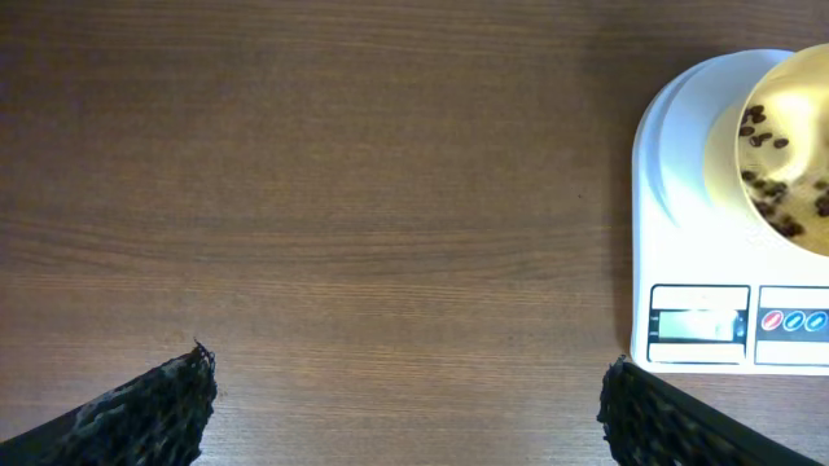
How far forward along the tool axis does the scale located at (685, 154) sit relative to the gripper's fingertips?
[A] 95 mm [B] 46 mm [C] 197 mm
C
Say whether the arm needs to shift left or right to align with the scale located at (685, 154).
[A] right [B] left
A
